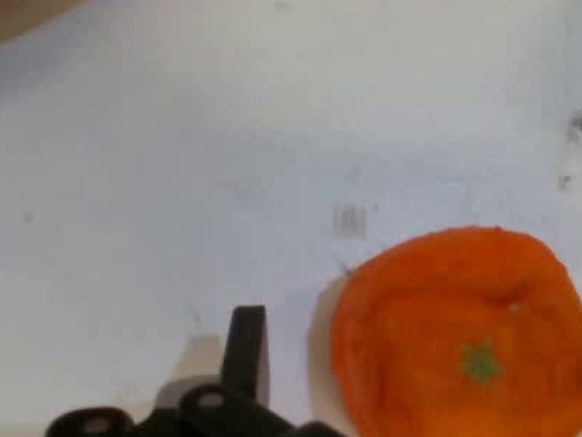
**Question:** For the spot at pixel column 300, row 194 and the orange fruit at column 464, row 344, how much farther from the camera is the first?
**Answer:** 0.036 m

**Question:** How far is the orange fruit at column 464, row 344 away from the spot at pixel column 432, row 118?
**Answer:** 0.069 m

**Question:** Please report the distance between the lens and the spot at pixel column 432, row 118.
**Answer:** 0.242 m

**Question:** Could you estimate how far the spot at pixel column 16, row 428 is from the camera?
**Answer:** 0.227 m

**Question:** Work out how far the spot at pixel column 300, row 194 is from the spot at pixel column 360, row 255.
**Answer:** 0.023 m

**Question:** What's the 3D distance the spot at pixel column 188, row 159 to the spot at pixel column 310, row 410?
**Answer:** 0.074 m

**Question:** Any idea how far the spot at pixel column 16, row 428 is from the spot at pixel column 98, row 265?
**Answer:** 0.045 m

